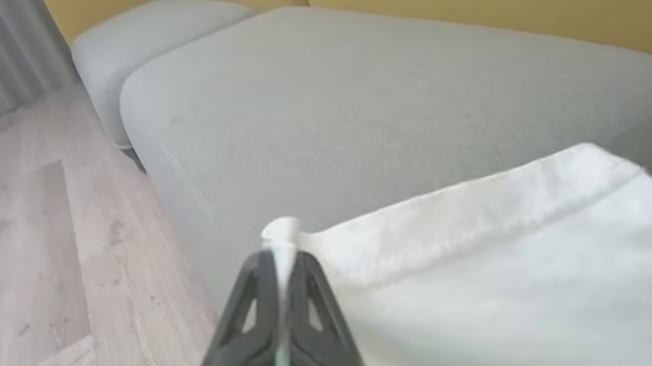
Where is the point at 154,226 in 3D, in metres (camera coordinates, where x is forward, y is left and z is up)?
(1.270, 0.451, -0.113)

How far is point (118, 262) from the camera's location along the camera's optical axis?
116.8 centimetres

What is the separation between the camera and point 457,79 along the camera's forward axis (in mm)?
640

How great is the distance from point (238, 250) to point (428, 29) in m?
0.546

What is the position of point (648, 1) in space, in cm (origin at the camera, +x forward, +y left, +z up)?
(64.3, -38.5, 21.7)

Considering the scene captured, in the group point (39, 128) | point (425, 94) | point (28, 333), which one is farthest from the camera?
point (39, 128)

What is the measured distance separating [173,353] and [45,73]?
106.69 inches

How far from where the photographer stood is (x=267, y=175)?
1.899ft

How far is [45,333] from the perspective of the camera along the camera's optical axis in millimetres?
1002

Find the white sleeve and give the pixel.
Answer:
(546,329)

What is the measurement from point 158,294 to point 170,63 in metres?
0.528

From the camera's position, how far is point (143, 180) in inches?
59.75

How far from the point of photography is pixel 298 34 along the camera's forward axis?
102.5cm

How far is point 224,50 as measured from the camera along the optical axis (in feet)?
3.556

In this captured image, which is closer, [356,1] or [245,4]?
[356,1]

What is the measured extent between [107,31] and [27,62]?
54.71 inches

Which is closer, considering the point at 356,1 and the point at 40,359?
the point at 40,359

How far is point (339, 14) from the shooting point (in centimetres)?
111.3
